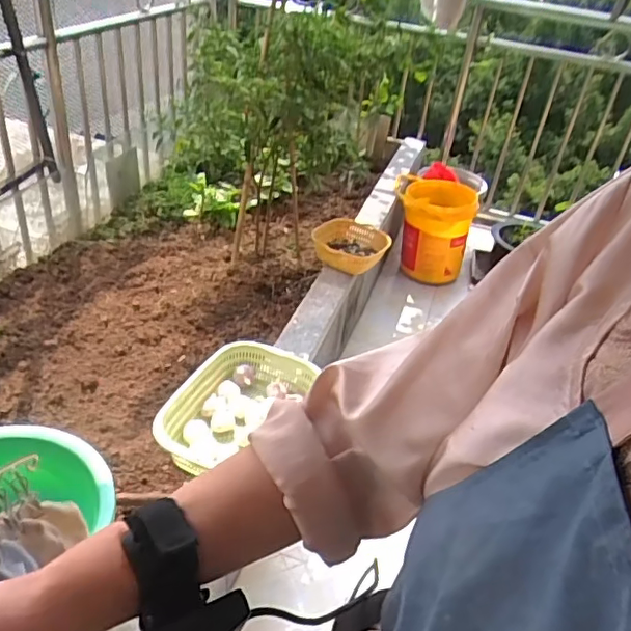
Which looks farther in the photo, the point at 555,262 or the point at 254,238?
the point at 254,238

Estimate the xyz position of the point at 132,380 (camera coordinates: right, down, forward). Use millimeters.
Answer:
(-464, 164, 1498)

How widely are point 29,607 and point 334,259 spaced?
4.855 feet

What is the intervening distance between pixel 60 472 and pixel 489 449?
3.173ft

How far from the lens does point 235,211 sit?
2.11 metres

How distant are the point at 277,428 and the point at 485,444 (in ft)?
0.47

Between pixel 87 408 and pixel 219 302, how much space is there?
50.2 cm

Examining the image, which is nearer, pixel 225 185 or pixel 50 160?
pixel 50 160

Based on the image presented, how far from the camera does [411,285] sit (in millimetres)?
2233

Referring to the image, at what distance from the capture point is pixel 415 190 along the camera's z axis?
222.5 cm

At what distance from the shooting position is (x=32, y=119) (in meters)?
1.73

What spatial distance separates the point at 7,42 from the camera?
152.6 centimetres

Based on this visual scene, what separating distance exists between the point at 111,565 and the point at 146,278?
1.60 m

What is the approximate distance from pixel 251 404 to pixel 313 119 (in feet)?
3.31

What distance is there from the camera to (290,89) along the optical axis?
155.9 cm

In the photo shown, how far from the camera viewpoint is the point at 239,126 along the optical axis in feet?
5.17

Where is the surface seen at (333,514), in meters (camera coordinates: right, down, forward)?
(0.012, 0.127, 0.378)

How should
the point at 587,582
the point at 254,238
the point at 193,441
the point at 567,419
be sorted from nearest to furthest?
the point at 587,582 → the point at 567,419 → the point at 193,441 → the point at 254,238

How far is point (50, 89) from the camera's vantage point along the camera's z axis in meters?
1.83

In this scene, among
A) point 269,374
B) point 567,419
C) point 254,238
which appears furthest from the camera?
point 254,238

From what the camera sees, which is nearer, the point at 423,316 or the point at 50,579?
the point at 50,579

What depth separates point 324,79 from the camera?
63.65 inches

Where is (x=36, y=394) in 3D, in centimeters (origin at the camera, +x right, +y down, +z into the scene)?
(-67.6, 19.3, 143.4)
